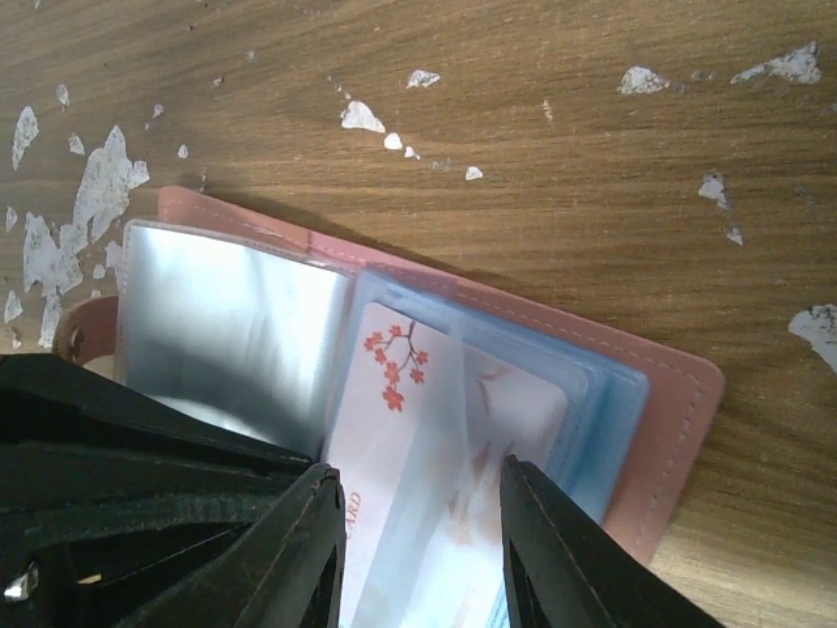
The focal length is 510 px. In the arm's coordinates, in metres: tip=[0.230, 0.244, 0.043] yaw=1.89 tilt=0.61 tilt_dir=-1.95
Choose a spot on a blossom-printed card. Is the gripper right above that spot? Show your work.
Blossom-printed card: at (396, 380)
Where the gripper would land: (465, 457)
Offset right in the image ≈ -0.018 m
Offset up in the image ≈ 0.015 m
Image right, in the arm's axes = (cos(yaw), sin(yaw)) = (cos(1.89), sin(1.89)) = (-0.314, 0.949)
Image up, in the arm's axes = (-sin(yaw), cos(yaw)) = (-0.949, -0.314)
Move = offset right × image right + offset up × image up = -0.018 × (-0.314, 0.949) + 0.015 × (-0.949, -0.314) = (-0.009, -0.022) m
Target = tip + move = (0.230, 0.244) + (-0.009, -0.022) = (0.221, 0.222) m
Distance to move = √((-0.009)² + (-0.022)²) = 0.024 m
Lined up (within 0.02 m)? 0.024 ≥ 0.02, so no
